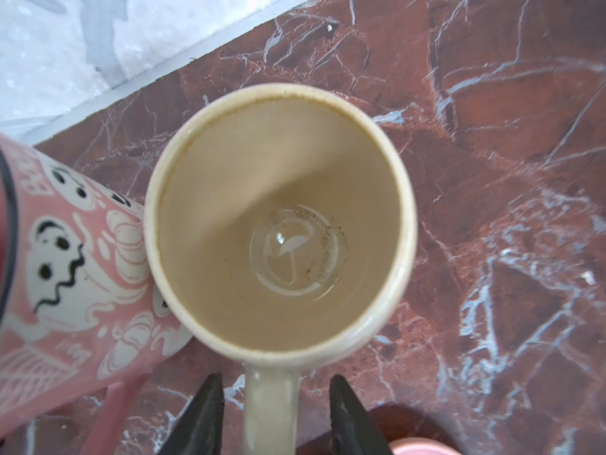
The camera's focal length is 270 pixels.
[request] depth from camera for the pink mug @ [35, 316]
Measure in cm.
[reply] 6.5 cm
[request] Based on this wrist cam shot, is the pink mug @ [35, 316] left of where the TCP is now?
[reply] yes
[request] In the wrist camera, up or down from the end effector centerline, how far is the pink mug @ [35, 316]? Measure in cm.
[reply] up: 4.3 cm
